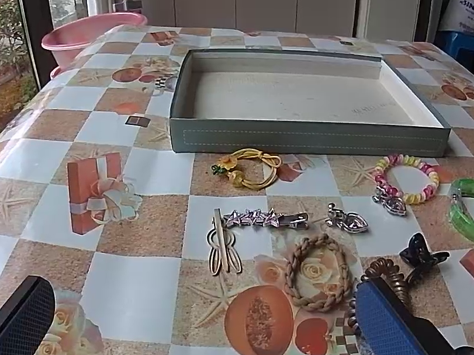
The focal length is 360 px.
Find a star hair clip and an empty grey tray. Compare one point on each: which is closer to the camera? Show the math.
Star hair clip: at (265, 219), depth ≈ 26.2 cm
Empty grey tray: at (308, 141), depth ≈ 32.8 cm
Compare the depths: 26.2 < 32.8
Answer: star hair clip
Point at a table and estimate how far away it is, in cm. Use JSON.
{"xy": [135, 302], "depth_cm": 21.5}
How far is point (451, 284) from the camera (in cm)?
20.7
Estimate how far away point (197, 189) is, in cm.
30.2
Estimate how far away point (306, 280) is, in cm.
22.5
